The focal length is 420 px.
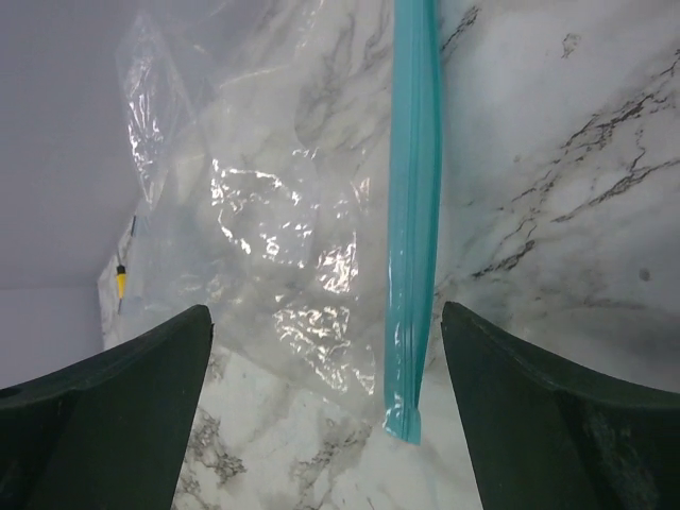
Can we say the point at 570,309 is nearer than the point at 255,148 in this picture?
Yes

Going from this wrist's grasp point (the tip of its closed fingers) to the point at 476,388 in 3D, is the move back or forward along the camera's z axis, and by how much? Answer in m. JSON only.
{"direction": "back", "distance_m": 0.037}

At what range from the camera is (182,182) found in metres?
0.424

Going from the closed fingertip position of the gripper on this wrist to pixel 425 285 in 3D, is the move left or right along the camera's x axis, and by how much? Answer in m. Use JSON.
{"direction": "right", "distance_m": 0.038}

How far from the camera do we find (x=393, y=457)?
8.60 inches

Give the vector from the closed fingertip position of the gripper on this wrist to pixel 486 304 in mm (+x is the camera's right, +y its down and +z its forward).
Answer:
(66, 0, 26)

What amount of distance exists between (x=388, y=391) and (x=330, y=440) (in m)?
0.113

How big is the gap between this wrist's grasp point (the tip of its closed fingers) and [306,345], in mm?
135

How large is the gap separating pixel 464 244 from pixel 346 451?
147 mm

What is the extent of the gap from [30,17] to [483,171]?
32.0 centimetres

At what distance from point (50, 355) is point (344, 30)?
0.849m

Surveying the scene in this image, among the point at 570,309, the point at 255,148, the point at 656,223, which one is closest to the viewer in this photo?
the point at 656,223

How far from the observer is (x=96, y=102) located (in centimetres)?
37.4

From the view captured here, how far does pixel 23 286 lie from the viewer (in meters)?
0.793

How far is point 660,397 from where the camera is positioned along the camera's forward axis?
0.069m

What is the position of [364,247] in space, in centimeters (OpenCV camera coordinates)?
(1.2, -0.6, 23.1)

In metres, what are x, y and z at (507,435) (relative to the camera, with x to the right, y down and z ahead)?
(0.037, 0.039, 0.092)

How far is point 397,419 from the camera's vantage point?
164 millimetres

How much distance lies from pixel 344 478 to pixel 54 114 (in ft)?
1.295

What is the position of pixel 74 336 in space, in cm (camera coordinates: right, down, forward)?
(-53.4, 15.7, 82.3)

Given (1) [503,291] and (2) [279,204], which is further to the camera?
(2) [279,204]

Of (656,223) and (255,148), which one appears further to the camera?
(255,148)

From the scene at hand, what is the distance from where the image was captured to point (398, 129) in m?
0.170

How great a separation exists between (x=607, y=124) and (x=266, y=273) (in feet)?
0.771

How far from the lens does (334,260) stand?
0.252 metres

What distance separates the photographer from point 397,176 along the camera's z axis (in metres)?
0.167

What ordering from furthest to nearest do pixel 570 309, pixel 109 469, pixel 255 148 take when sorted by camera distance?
pixel 255 148
pixel 570 309
pixel 109 469
